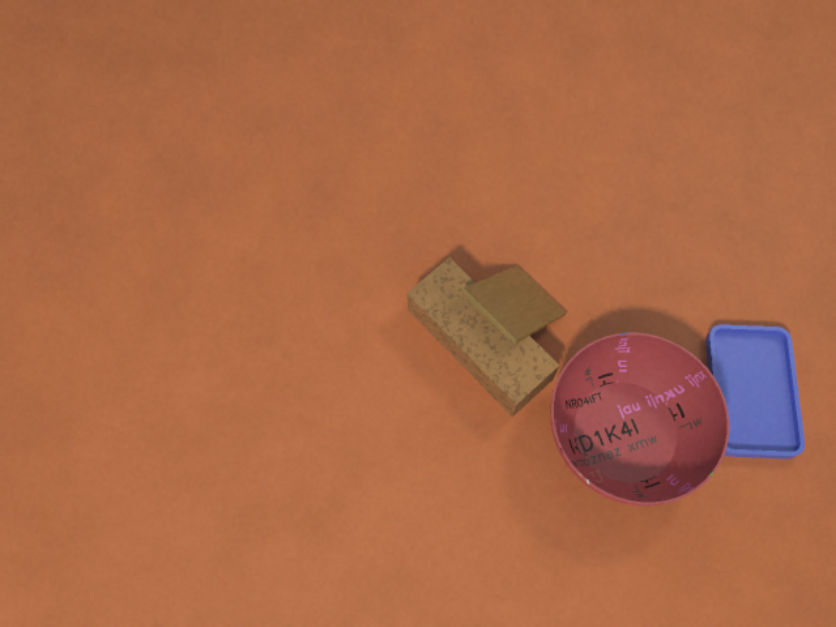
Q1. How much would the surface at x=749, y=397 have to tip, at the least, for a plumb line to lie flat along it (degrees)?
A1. 90

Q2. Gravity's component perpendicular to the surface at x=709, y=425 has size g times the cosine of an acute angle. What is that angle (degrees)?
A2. 68

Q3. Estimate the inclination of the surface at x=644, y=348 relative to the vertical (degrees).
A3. 16

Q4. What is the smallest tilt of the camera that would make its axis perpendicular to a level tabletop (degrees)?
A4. 22

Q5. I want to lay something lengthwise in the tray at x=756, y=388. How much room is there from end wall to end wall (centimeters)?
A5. 9.8

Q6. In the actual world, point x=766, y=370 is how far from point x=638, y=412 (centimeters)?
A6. 11.0

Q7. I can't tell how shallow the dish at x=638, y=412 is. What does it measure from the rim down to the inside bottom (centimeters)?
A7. 4.9

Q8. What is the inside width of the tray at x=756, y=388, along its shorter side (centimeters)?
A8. 5.8

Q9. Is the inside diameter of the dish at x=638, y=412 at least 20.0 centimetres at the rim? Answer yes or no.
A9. no

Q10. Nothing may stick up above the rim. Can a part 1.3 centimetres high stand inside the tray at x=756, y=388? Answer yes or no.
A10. no

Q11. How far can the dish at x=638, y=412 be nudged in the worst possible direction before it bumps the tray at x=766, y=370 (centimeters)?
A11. 1.6

